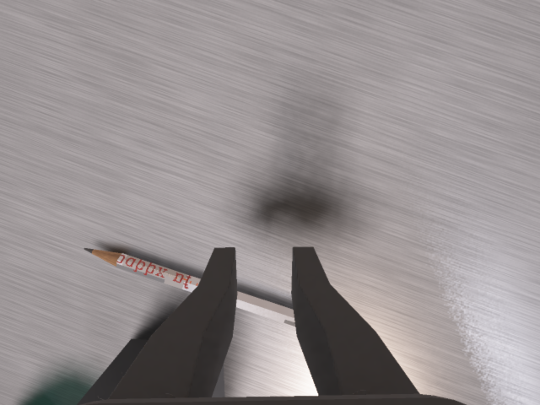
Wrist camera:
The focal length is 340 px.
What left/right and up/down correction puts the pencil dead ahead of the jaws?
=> Left 36 mm, down 29 mm
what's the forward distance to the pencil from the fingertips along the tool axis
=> About 33 mm
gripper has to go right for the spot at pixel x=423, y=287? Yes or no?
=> Yes
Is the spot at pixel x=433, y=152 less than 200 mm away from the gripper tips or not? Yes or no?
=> Yes
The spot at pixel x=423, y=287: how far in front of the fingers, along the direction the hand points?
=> About 26 mm
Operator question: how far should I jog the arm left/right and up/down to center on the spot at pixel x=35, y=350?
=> Left 136 mm, down 84 mm
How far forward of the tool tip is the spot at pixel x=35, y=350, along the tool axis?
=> About 46 mm
